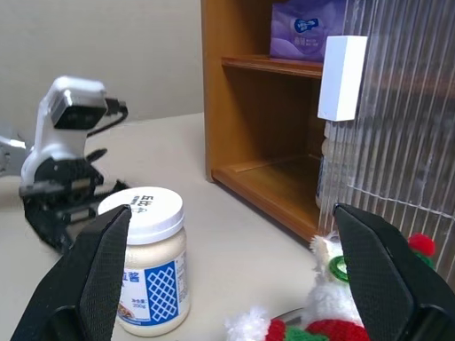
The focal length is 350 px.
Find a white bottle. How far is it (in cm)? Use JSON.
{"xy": [154, 293], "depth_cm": 23.5}
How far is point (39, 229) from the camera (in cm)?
30.7
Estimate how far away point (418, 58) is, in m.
0.21
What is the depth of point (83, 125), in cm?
31.4
